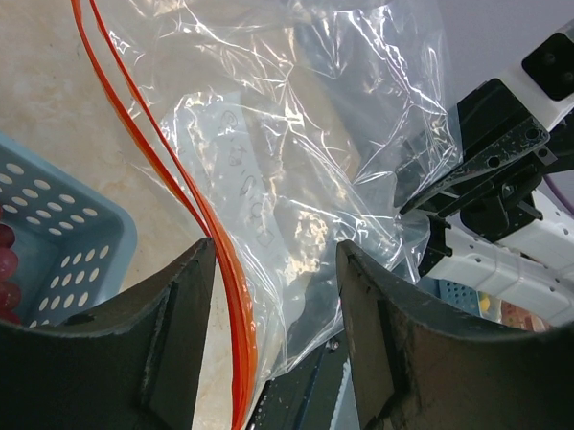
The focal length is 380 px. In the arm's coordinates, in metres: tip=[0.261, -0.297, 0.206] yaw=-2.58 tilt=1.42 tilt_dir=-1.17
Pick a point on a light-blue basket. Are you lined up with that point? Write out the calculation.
Light-blue basket: at (76, 238)
Going straight down, the gripper lands at: (80, 311)
Error right in the image ≈ -0.026 m
Error up in the image ≈ 0.040 m
Image right, in the arm's axes = (cos(yaw), sin(yaw)) = (cos(-2.58), sin(-2.58)) = (-0.846, -0.533)
Image up, in the arm's axes = (-sin(yaw), cos(yaw)) = (0.533, -0.846)
Move = error right × image right + error up × image up = -0.026 × (-0.846, -0.533) + 0.040 × (0.533, -0.846) = (0.043, -0.020) m
Target = tip + move = (0.261, -0.297) + (0.043, -0.020) = (0.304, -0.317) m
Length of the move = √(0.043² + (-0.020)²) = 0.047 m
Lined up (within 0.02 m)? 0.047 ≥ 0.02, so no
